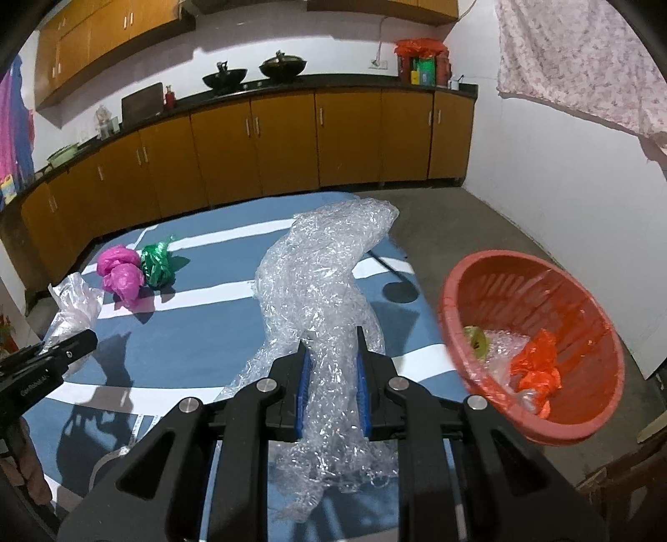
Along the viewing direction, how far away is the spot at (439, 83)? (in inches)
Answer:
Approximately 57.9 in.
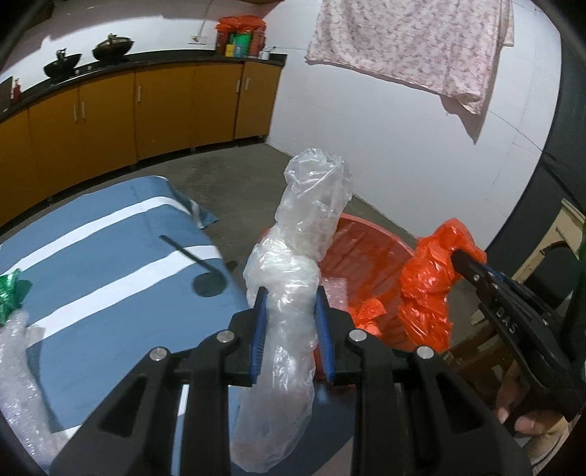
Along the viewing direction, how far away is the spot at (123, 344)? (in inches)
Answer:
Approximately 5.7 in.
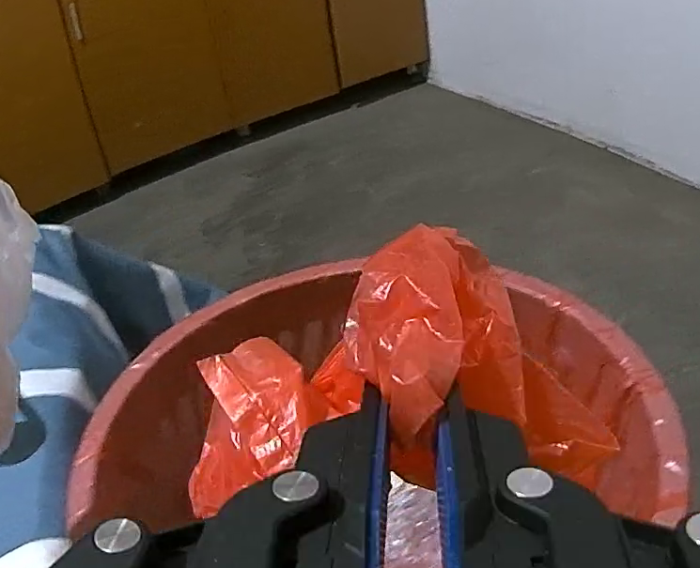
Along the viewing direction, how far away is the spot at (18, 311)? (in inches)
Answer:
Approximately 6.7 in.
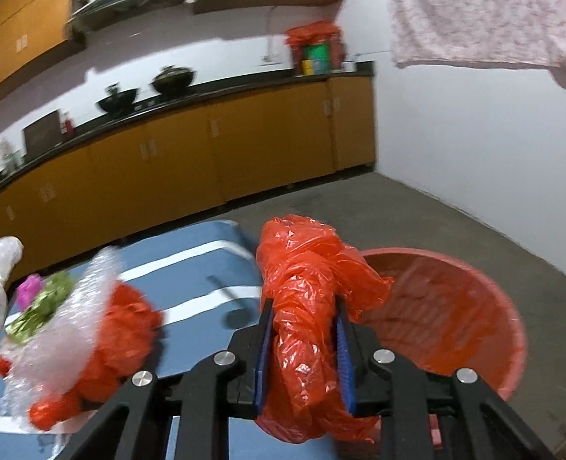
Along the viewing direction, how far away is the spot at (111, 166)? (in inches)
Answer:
Approximately 54.0 in.
